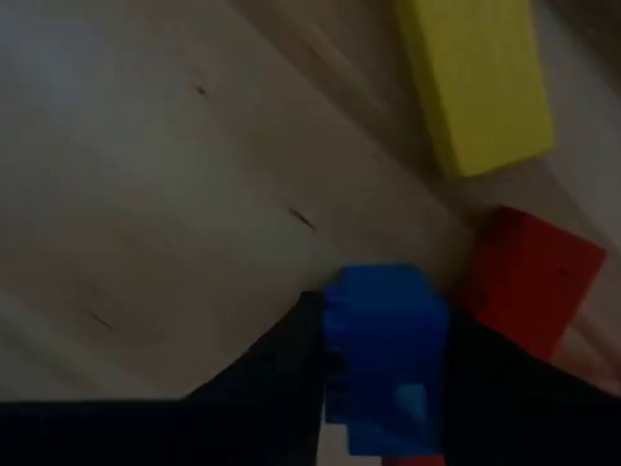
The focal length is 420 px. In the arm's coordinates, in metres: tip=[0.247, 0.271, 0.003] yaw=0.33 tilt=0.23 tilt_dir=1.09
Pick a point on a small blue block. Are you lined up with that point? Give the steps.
Small blue block: at (384, 325)
Going straight down, the gripper lands at: (371, 309)
Error right in the image ≈ -0.005 m (as if seen from straight overhead; perspective puts the point's pixel right of the landing spot)
Error up in the image ≈ 0.008 m (as if seen from straight overhead; perspective puts the point's pixel below the landing spot)
Image right, in the arm's axes = (cos(yaw), sin(yaw)) = (cos(0.33), sin(0.33)) = (0.946, 0.324)
Image up, in the arm's axes = (-sin(yaw), cos(yaw)) = (-0.324, 0.946)
Move = error right × image right + error up × image up = -0.005 × (0.946, 0.324) + 0.008 × (-0.324, 0.946) = (-0.007, 0.006) m
Target = tip + move = (0.247, 0.271) + (-0.007, 0.006) = (0.240, 0.277) m
Length of the move = √((-0.007)² + 0.006²) = 0.009 m
Lined up (within 0.02 m)? 0.009 < 0.02, so yes
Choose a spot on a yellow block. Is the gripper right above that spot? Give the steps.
Yellow block: at (475, 78)
Going straight down, the gripper lands at: (371, 309)
Error right in the image ≈ 0.019 m
Error up in the image ≈ 0.056 m
Image right, in the arm's axes = (cos(yaw), sin(yaw)) = (cos(0.33), sin(0.33)) = (0.946, 0.324)
Image up, in the arm's axes = (-sin(yaw), cos(yaw)) = (-0.324, 0.946)
Move = error right × image right + error up × image up = 0.019 × (0.946, 0.324) + 0.056 × (-0.324, 0.946) = (0.000, 0.059) m
Target = tip + move = (0.247, 0.271) + (0.000, 0.059) = (0.247, 0.330) m
Length of the move = √(0.000² + 0.059²) = 0.059 m
Lined up (within 0.02 m)? 0.059 ≥ 0.02, so no
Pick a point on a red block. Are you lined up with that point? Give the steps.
Red block: at (536, 275)
Going straight down, the gripper lands at: (371, 309)
Error right in the image ≈ 0.038 m
Error up in the image ≈ 0.011 m
Image right, in the arm's axes = (cos(yaw), sin(yaw)) = (cos(0.33), sin(0.33)) = (0.946, 0.324)
Image up, in the arm's axes = (-sin(yaw), cos(yaw)) = (-0.324, 0.946)
Move = error right × image right + error up × image up = 0.038 × (0.946, 0.324) + 0.011 × (-0.324, 0.946) = (0.032, 0.023) m
Target = tip + move = (0.247, 0.271) + (0.032, 0.023) = (0.279, 0.294) m
Length of the move = √(0.032² + 0.023²) = 0.039 m
Lined up (within 0.02 m)? 0.039 ≥ 0.02, so no
